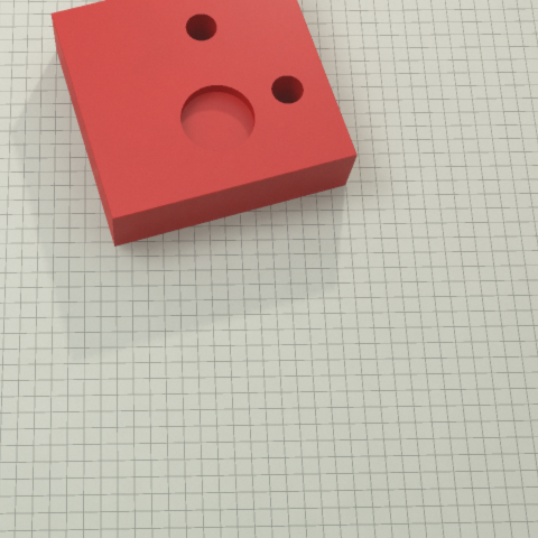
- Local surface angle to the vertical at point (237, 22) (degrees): 90
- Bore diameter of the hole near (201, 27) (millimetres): 21
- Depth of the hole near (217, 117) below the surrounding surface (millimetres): 9
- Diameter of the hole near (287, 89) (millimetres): 21
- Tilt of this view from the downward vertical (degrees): 21
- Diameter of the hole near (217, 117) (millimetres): 48
